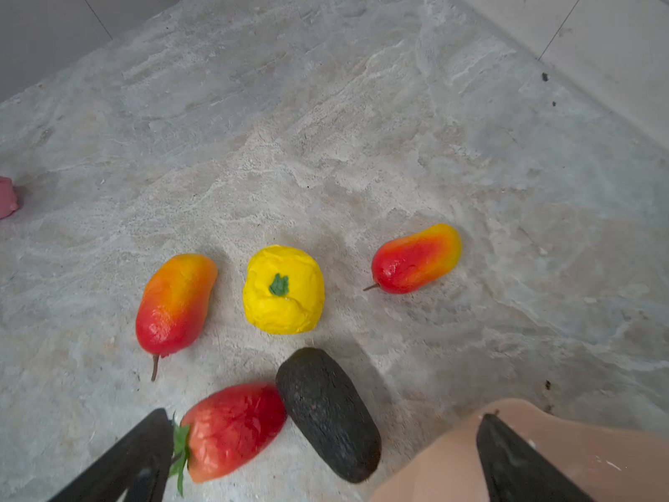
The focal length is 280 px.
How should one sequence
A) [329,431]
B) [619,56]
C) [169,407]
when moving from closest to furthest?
1. [329,431]
2. [169,407]
3. [619,56]

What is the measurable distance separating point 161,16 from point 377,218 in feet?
1.318

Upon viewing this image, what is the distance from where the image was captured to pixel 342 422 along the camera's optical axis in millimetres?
183

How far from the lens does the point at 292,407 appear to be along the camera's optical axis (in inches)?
7.52

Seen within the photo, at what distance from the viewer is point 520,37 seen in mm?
337

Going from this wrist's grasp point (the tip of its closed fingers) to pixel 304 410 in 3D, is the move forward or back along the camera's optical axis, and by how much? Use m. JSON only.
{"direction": "forward", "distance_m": 0.094}

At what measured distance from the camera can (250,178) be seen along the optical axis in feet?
0.977

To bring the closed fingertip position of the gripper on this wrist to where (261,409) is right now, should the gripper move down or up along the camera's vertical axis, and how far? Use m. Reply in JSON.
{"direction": "down", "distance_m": 0.054}

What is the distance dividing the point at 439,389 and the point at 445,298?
7.1 cm

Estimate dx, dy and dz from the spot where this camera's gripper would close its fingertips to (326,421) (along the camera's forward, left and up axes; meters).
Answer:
(0.091, 0.005, -0.052)

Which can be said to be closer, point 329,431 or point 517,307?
point 329,431

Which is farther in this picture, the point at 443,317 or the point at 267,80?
the point at 267,80

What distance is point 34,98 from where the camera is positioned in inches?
13.91

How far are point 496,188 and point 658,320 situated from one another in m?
0.168

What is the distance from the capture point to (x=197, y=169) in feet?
1.000

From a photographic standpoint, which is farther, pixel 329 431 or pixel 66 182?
pixel 66 182

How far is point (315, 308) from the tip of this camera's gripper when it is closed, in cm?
11.6

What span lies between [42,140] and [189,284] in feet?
0.917

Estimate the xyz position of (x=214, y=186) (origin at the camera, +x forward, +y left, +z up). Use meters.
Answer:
(0.296, 0.124, 0.061)

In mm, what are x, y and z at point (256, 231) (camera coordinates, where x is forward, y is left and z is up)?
(278, 76, 17)

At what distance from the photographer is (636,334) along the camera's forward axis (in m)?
0.233

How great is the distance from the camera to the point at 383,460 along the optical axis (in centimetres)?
21.2

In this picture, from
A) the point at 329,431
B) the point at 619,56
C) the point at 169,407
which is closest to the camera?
the point at 329,431

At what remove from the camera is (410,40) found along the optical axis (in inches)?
13.81

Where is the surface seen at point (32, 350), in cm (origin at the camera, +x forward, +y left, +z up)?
(25.1, 26.9, -8.3)

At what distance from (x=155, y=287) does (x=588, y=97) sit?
1.526 feet

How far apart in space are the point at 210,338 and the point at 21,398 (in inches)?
6.55
